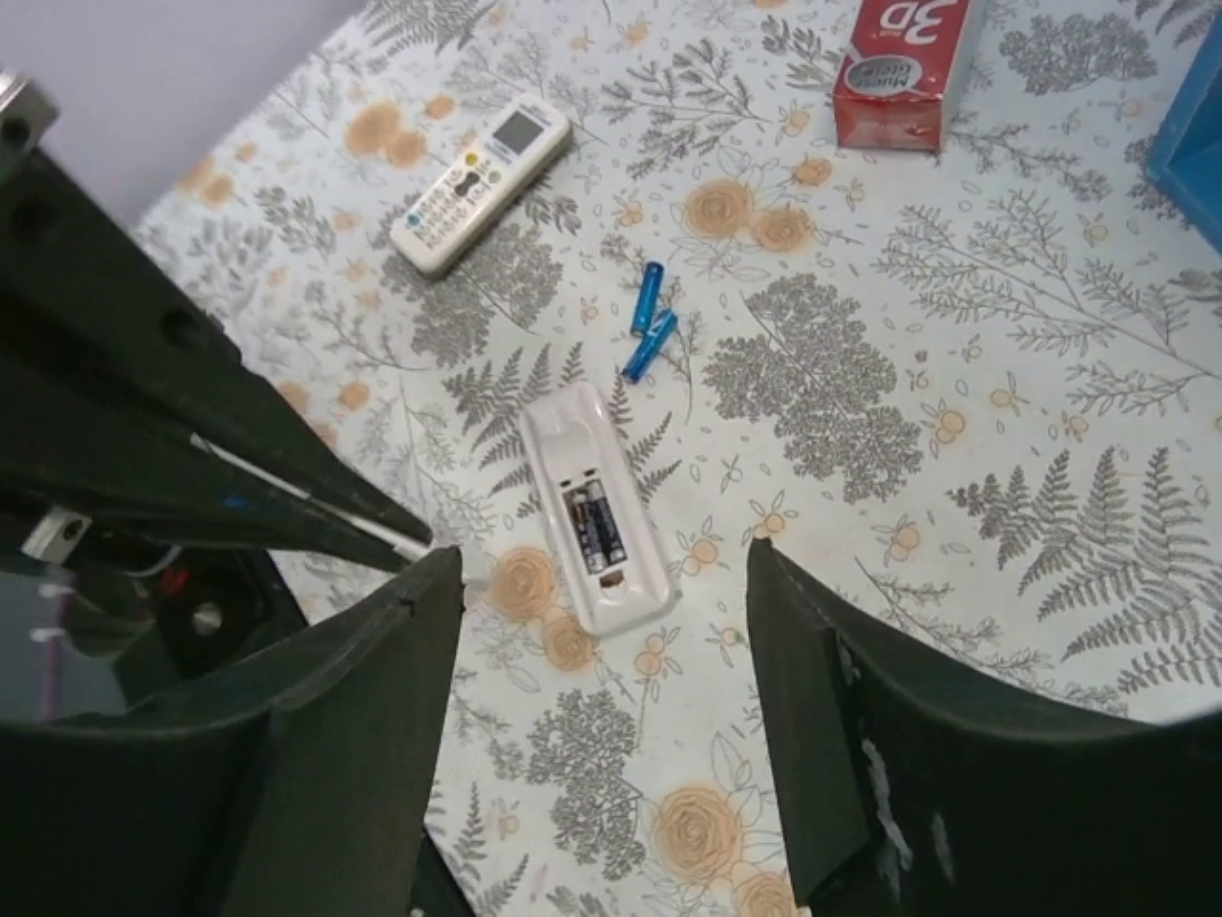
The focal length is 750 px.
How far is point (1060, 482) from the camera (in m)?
0.329
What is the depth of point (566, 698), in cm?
37.1
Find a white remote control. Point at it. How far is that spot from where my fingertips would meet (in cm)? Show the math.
Where the fingertips would meet: at (604, 563), depth: about 14.9 cm
White remote control: at (485, 180), depth: about 46.2 cm
Ahead = object depth - fingertip depth = 46.2 - 14.9 = 31.3 cm
Right of the fingertips: about -7.6 cm
Down from the fingertips: about -19.6 cm
Distance = sqrt(ahead^2 + right^2 + down^2) = sqrt(31.3^2 + (-7.6)^2 + (-19.6)^2) = 37.7 cm
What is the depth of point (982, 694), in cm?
7.7
